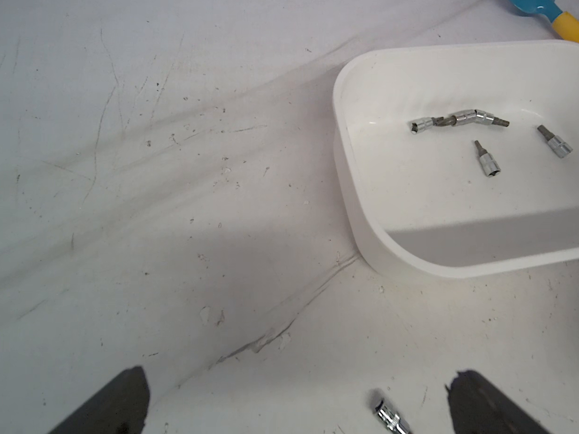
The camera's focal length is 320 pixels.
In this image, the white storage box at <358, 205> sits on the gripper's right.
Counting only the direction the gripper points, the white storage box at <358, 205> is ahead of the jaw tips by 4 in.
